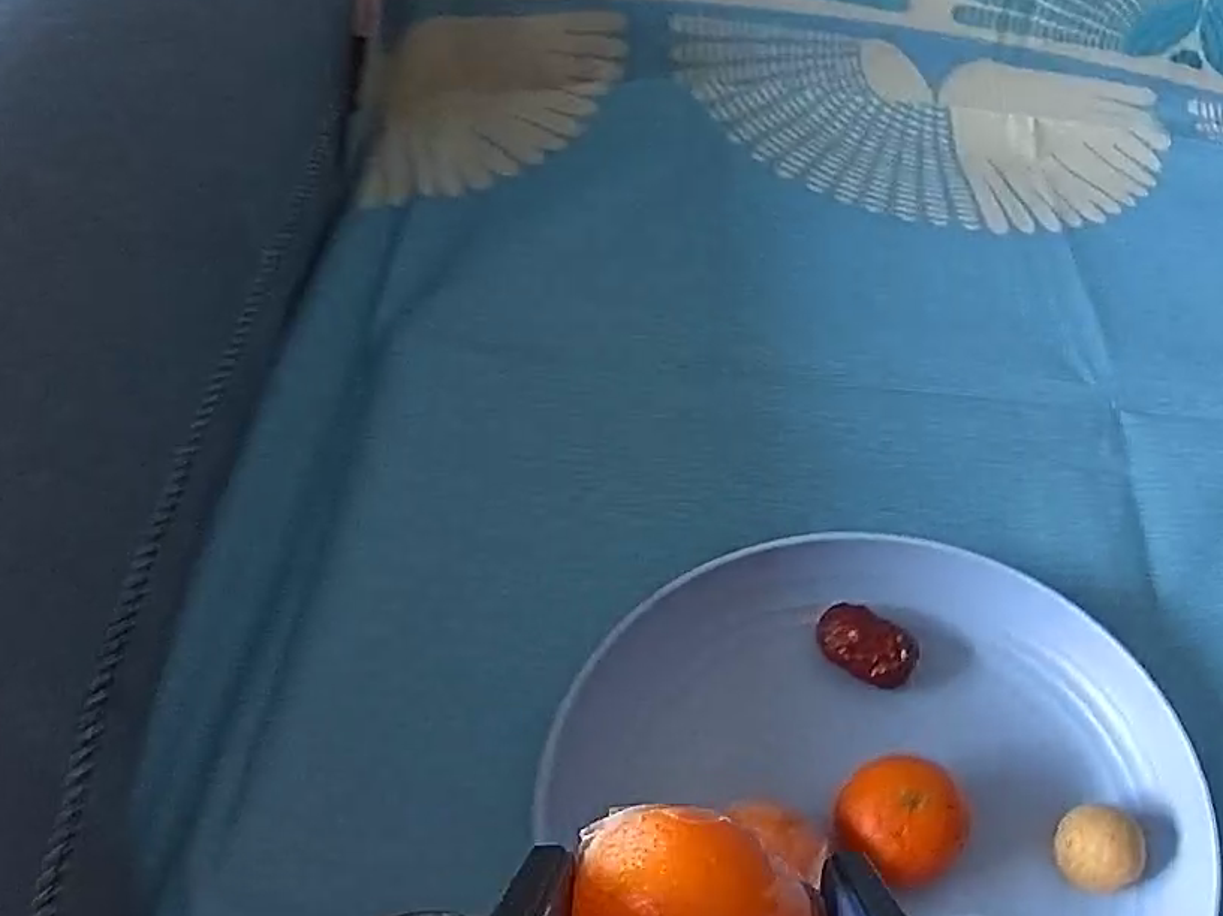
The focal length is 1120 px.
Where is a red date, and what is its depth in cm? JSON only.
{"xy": [874, 650], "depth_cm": 33.2}
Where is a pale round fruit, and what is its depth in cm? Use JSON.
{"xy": [1099, 846], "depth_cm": 29.6}
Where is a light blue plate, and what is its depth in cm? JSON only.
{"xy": [708, 696], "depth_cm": 32.8}
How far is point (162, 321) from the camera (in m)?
0.322
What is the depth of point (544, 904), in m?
0.122
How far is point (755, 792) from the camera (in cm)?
31.4
